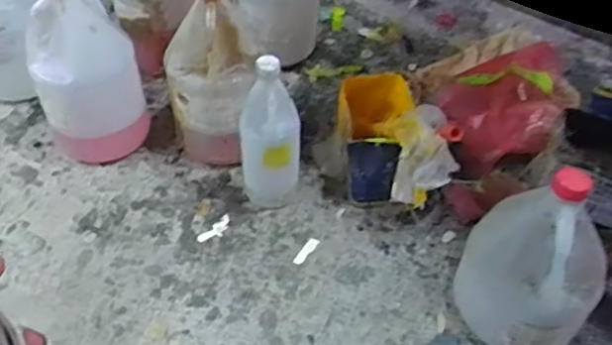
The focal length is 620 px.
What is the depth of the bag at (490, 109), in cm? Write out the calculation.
Edge pixels: (442, 111), (561, 61)
Actual size ~ 22.0 cm
Size in pixels = sqrt((561 - 442)**2 + (111 - 61)**2) = 129 px
Distance from the camera = focal length * actual size / size in pixels = 620 * 22.0 / 129 = 105.7 cm
